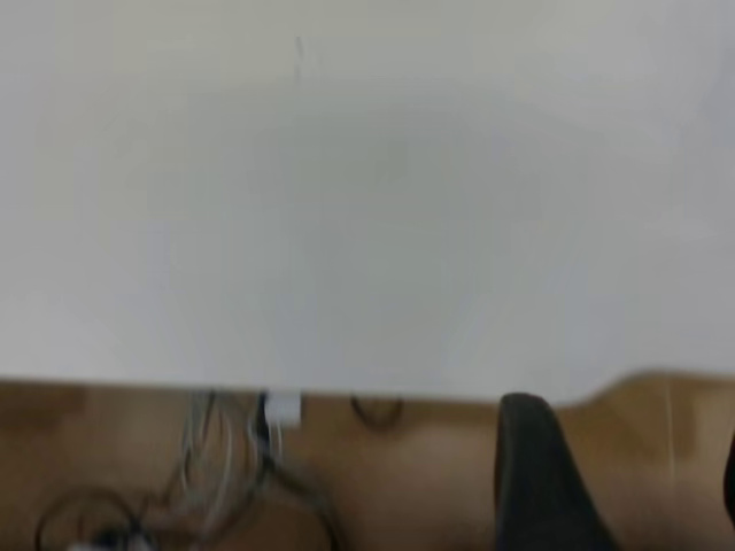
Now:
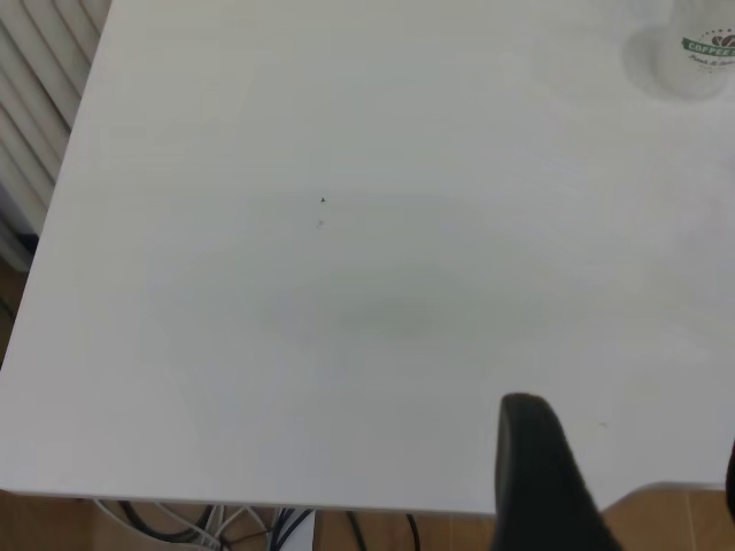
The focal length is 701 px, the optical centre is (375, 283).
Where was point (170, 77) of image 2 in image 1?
out of view
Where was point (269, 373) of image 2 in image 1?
[245, 258]
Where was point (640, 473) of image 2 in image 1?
[624, 359]
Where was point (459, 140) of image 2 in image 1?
out of view
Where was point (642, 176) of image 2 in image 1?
[654, 33]
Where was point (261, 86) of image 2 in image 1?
out of view
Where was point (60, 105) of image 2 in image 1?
out of view
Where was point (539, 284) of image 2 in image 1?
[533, 160]
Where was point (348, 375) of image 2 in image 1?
[329, 261]
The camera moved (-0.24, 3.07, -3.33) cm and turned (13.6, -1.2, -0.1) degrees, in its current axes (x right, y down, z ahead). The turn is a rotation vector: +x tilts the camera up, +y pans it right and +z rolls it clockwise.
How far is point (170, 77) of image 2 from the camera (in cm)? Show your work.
In image 1: out of view, so can't triangulate
Estimated depth: about 61.9 cm
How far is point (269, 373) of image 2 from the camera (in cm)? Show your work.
In image 1: (245, 258)
Lens distortion: small
With the camera's turn undone = (245, 258) rotated by (-13.6, 1.2, 0.1) degrees = (258, 426)
Disparity in y = 426 - 373 = 53 px
Pixels from centre = 426 - 283 = 143 px
Depth = (focal length * move down - pixels from centre * move ahead) / disparity = (701 * 3.07 - 143 * (-3.33)) / 53 = (2152.07 - (-476.19)) / 53 = 2628.26 / 53 = 49.6 cm
